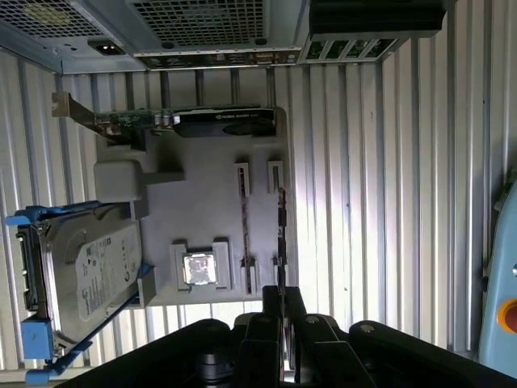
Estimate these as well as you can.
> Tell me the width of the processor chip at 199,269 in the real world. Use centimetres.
3.5
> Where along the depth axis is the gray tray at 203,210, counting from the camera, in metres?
0.356
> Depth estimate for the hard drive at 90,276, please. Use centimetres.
25.9
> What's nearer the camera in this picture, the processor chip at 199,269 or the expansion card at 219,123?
expansion card
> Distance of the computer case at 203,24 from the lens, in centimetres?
24.3
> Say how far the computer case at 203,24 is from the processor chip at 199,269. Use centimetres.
24.0
